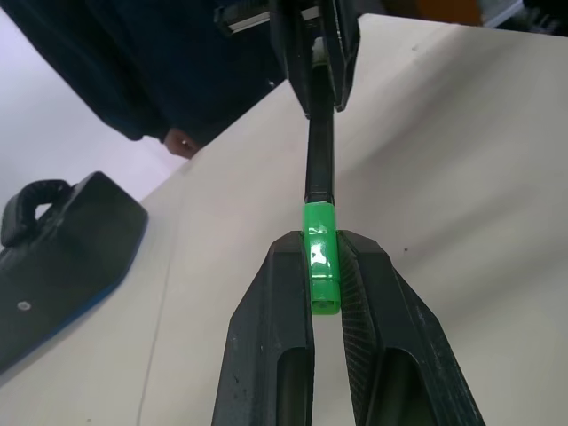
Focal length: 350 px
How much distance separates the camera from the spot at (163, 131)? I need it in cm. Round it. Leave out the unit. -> 78
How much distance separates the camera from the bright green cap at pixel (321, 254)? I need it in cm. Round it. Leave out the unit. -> 9
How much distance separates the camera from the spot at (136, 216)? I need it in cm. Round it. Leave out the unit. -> 53
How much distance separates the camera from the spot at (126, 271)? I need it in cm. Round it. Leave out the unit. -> 45
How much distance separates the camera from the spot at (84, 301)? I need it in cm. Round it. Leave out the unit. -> 43
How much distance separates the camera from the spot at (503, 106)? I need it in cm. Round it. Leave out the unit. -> 22
